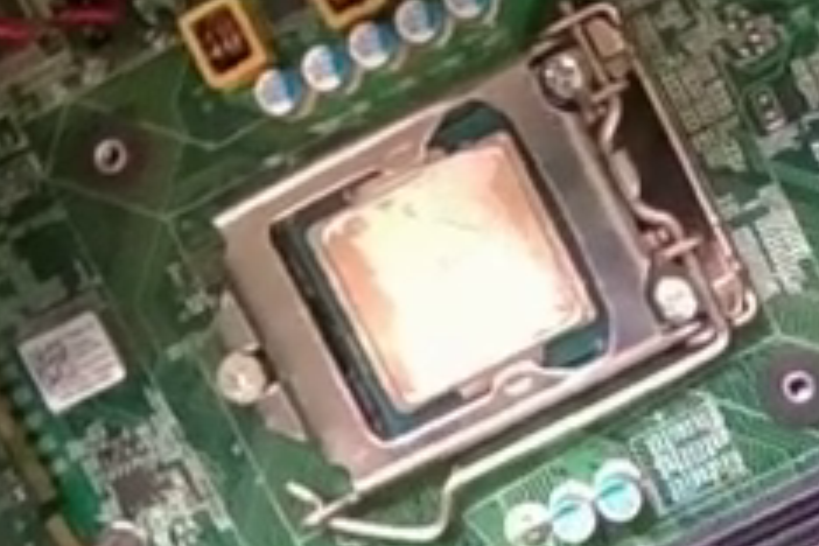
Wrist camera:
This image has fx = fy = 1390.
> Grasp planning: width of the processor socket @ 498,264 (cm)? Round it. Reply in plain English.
Something like 5 cm.
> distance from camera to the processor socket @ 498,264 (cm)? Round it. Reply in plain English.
Maybe 20 cm.
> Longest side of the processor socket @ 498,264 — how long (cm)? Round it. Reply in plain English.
Probably 7 cm.
